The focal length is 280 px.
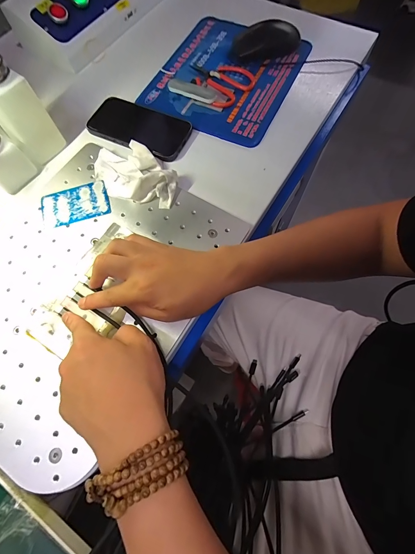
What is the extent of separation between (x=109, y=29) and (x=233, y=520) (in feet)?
2.58

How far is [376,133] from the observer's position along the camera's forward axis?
1201 millimetres

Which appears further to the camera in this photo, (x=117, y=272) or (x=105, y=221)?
(x=105, y=221)

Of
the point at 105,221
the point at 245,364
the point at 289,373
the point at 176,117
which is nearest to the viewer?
the point at 105,221

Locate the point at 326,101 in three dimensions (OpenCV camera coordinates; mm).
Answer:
(298, -440, 692)

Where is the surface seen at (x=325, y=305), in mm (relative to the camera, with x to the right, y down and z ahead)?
(219, 53, 530)

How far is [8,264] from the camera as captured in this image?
0.33 m

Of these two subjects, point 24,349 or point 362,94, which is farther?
point 362,94

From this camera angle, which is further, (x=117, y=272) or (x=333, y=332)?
(x=333, y=332)

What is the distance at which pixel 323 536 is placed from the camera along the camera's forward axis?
36.4cm

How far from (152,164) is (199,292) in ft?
0.68

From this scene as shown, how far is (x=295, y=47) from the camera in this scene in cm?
44.8

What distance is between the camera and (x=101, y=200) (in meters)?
0.36

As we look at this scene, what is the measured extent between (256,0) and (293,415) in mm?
728

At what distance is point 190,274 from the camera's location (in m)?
0.27

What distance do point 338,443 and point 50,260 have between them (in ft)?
1.42

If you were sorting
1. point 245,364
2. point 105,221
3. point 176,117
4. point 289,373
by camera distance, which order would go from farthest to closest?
point 245,364 > point 289,373 > point 176,117 > point 105,221

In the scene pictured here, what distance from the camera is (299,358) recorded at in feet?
1.51

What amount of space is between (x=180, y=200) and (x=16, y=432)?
30.1cm

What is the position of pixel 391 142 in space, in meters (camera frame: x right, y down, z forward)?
(0.817, -0.598, 1.239)

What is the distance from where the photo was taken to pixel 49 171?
0.39m

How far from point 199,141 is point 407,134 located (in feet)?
4.23

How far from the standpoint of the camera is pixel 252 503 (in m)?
0.37
